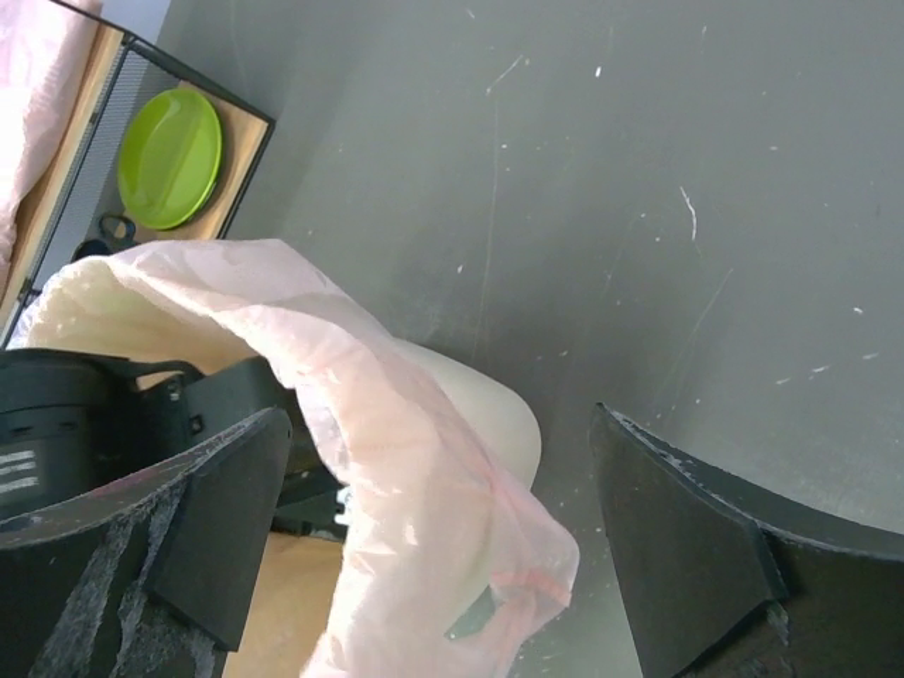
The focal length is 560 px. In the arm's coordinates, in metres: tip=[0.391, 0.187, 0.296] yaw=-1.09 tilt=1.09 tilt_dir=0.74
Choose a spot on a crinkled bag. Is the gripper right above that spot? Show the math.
Crinkled bag: at (444, 516)
Spot straight below the gripper: (606, 427)
Gap right in the picture ≈ -0.021 m
Gap up in the picture ≈ -0.033 m
Picture right, in the arm's axes = (cos(yaw), sin(yaw)) = (cos(-1.09), sin(-1.09)) = (0.462, -0.887)
Picture up, in the arm's axes = (-sin(yaw), cos(yaw)) = (0.887, 0.462)
Move = gap right * picture right + gap up * picture up = -0.021 * (0.462, -0.887) + (-0.033) * (0.887, 0.462) = (-0.039, 0.003) m
Target = tip + move = (0.391, 0.187) + (-0.039, 0.003) = (0.352, 0.190) m
Length of the move = sqrt((-0.039)^2 + 0.003^2) = 0.039 m
Lined up (within 0.02 m)? 0.039 >= 0.02, so no
